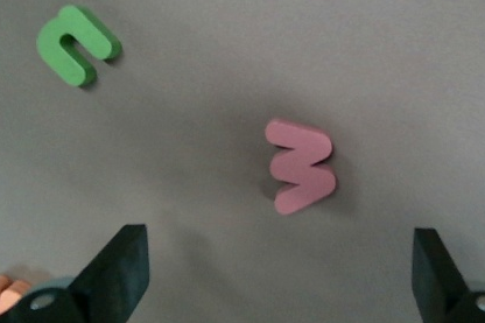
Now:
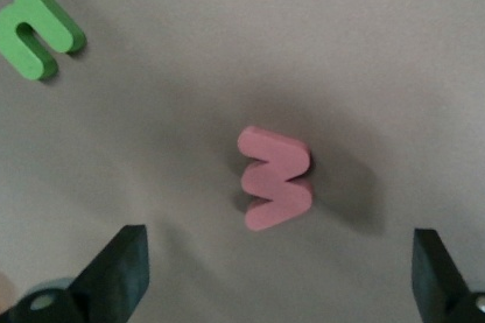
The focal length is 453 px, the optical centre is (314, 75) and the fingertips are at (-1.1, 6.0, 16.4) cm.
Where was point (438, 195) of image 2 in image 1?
[439, 186]
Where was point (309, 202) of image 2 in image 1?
[333, 184]
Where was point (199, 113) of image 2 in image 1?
[225, 110]
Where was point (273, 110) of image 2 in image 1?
[295, 102]
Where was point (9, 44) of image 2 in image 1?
[54, 54]
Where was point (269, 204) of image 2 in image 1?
[296, 188]
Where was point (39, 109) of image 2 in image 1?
[80, 113]
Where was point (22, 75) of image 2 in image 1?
[66, 81]
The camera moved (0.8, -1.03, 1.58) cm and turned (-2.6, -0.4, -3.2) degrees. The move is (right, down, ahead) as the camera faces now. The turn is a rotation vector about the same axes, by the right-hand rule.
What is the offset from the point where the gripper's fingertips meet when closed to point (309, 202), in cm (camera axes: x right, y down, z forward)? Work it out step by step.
Same point in image 1: (333, 184)
Lens distortion: small
Without the rotation = (333, 184) rotated by (2.6, 0.4, 3.2) degrees = (330, 163)
Parallax in y = 163 − 202 = -39 px
Pixels from centre = 163 − 75 = 88 px
Depth = (focal length × move down − pixels from centre × move ahead) / parallax = (453 × (-1.03) − 88 × 1.58) / (-39) = (-466.59 − 139.04) / (-39) = -605.63 / (-39) = 15.5 cm
Right of the camera = (x − centre x) × depth / focal length = (309 − 314) × 15.5 / 453 = -0.2 cm
Down from the camera = (y − centre y) × depth / focal length = (202 − 75) × 15.5 / 453 = 4.3 cm
Offset = (right, down, depth) − fingertips = (-0.2, 4.3, 15.5) − (-1.1, 6.0, 16.4) = (0.9, -1.7, -0.9) cm
Between the fingers? maybe
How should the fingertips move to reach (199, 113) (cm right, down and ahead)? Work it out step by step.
Same point in image 1: (225, 110)
Lens distortion: small
Without the rotation = (225, 110) rotated by (2.6, 0.4, 3.2) degrees = (227, 84)
Parallax in y = 84 − 113 = -29 px
Pixels from centre = 84 − 75 = 9 px
Depth = (focal length × move down − pixels from centre × move ahead) / parallax = (453 × (-1.03) − 9 × 1.58) / (-29) = (-466.59 − 14.22) / (-29) = -480.81 / (-29) = 16.6 cm
Right of the camera = (x − centre x) × depth / focal length = (199 − 314) × 16.6 / 453 = -4.2 cm
Down from the camera = (y − centre y) × depth / focal length = (113 − 75) × 16.6 / 453 = 1.4 cm
Offset = (right, down, depth) − fingertips = (-4.2, 1.4, 16.6) − (-1.1, 6.0, 16.4) = (-3.1, -4.6, 0.2) cm
Between the fingers? no
